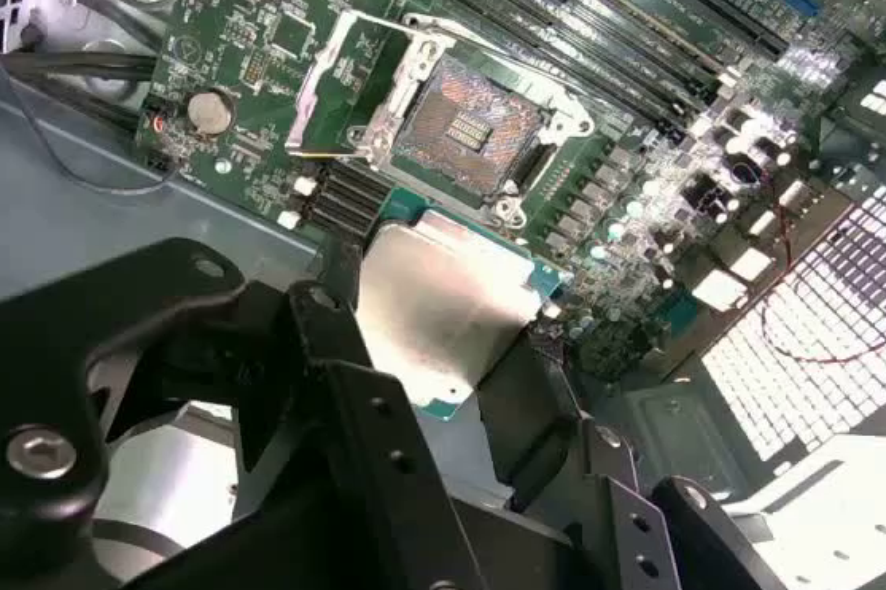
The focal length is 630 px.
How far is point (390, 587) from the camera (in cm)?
6.4
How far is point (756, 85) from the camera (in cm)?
28.6
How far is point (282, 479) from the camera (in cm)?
9.5
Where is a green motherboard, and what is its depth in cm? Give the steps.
Location: (598, 116)
Edges: (182, 171), (808, 171)
Size in the image = 808 − 182 = 626 px
True size ≈ 30.8 cm
Depth = focal length × true size / size in the image = 630 × 30.8 / 626 = 31.0 cm
